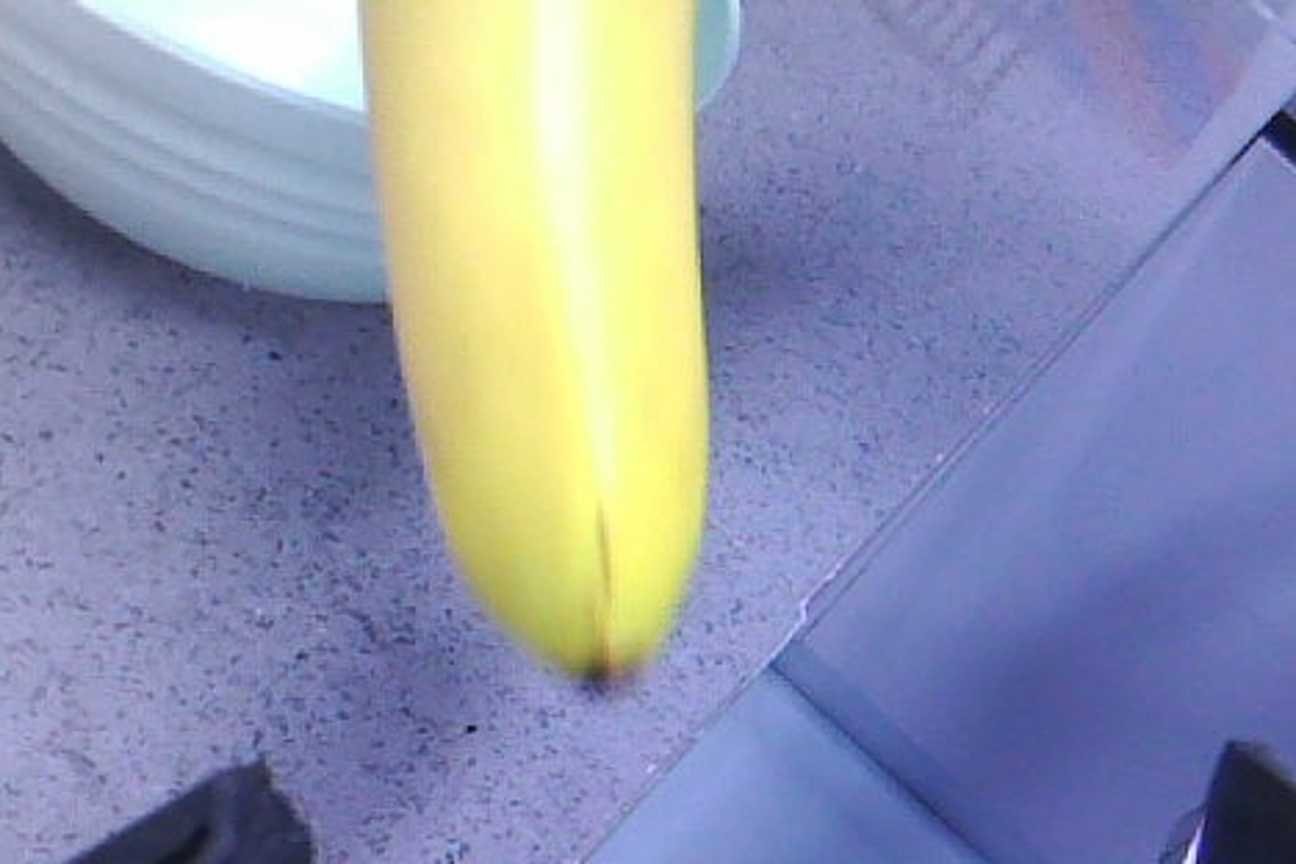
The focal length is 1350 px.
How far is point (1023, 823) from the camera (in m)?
1.394
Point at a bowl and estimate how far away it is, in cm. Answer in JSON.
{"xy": [192, 109], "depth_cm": 25.2}
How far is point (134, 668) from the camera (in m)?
0.276
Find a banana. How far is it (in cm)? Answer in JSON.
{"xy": [530, 101], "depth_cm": 16.2}
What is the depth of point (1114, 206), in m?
0.598
